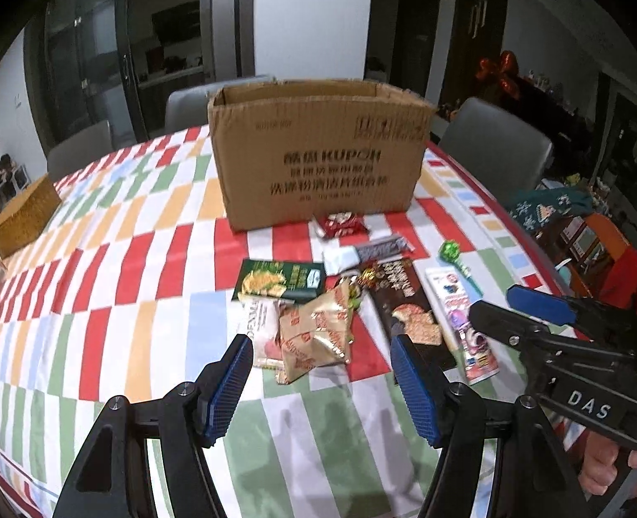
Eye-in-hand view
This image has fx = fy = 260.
If you measured from the camera, would the white-pink packet @ column 462, row 319 or the green lollipop @ column 454, row 256 be closer?
The white-pink packet

Which of the long dark biscuit pack @ column 408, row 310 or the golden-brown packet @ column 316, row 331 is the shorter distance from the camera?
The golden-brown packet

How far is the dark bar @ column 378, row 247 from me, looking through this camera?
10.4 inches

Estimate the camera's range to the point at column 463, row 341.
7.8 inches

distance camera the red packet @ column 341, row 224
11.1 inches

Depth to the green packet @ column 279, row 279, please.
9.3 inches

